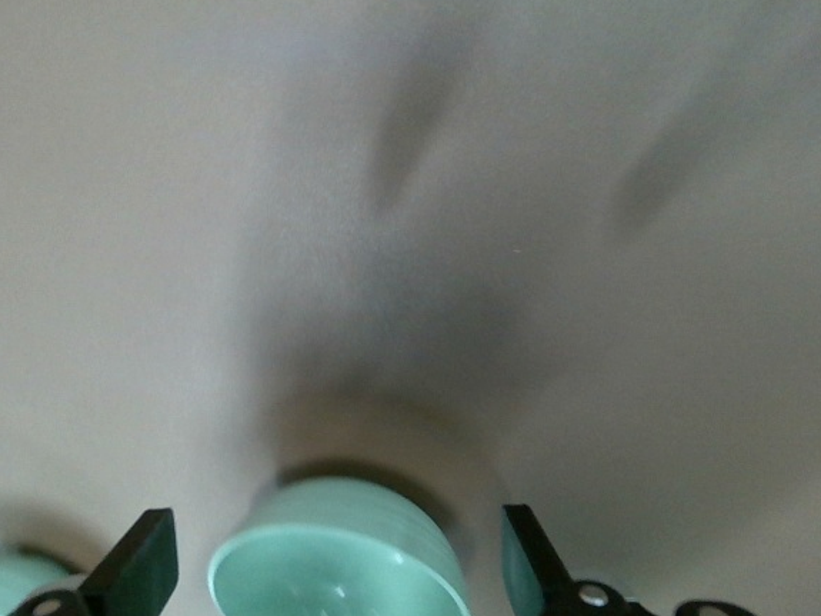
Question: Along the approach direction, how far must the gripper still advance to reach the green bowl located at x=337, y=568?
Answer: ~13.0cm

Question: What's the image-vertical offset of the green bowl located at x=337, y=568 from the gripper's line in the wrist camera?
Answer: down 9.7cm

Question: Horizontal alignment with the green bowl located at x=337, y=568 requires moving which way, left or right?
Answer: left

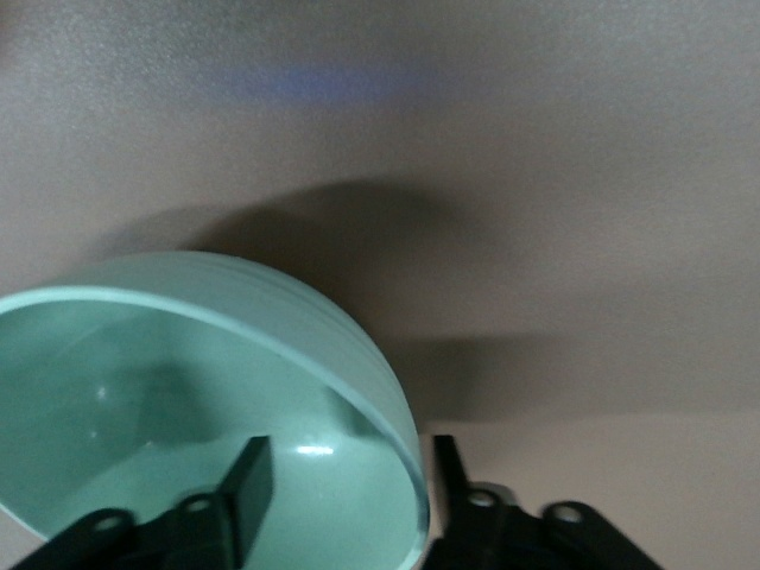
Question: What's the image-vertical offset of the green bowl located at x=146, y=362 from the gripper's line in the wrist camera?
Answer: up 3.3cm

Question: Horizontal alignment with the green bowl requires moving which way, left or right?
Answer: left

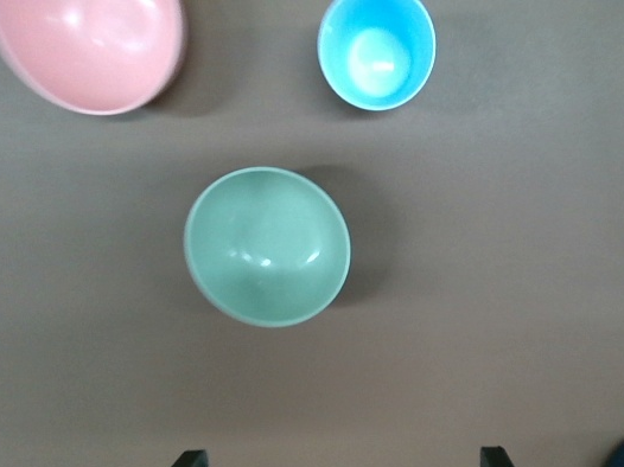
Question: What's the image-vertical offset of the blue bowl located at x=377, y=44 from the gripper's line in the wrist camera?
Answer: up 22.9cm

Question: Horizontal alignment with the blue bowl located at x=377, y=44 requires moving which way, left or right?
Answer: right

